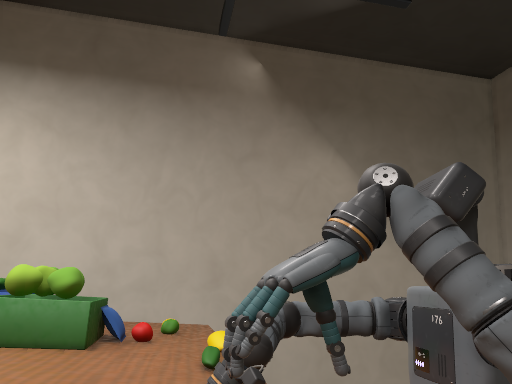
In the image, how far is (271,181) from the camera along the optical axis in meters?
5.316

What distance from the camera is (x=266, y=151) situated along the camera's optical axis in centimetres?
538.3

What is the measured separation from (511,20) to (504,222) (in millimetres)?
2544

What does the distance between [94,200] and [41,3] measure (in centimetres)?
245.9

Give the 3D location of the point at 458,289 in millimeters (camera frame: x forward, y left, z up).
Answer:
(404, -189, -91)

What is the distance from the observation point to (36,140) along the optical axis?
486.3 cm

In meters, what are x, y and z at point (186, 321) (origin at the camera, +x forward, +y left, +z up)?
(4.787, 0.770, -1.434)

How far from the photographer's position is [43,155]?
484.5cm

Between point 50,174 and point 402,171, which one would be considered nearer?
point 402,171

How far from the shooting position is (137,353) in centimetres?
200.2

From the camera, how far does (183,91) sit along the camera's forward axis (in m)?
5.328

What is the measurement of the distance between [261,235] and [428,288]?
14.362 feet

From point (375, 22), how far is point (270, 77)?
4.659 ft

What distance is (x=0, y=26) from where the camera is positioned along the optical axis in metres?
5.044

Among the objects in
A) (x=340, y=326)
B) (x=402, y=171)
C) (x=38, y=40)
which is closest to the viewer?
(x=402, y=171)

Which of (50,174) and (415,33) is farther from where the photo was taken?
(415,33)

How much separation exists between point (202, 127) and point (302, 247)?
1.900m

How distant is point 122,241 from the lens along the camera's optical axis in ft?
15.831

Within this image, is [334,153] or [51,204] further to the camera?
[334,153]

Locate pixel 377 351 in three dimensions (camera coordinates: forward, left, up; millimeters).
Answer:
(5146, -1447, -1899)

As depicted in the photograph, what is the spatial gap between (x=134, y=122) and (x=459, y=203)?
15.776 ft

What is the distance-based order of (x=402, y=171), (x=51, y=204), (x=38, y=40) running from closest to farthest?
(x=402, y=171) < (x=51, y=204) < (x=38, y=40)

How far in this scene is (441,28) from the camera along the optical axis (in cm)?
517.7
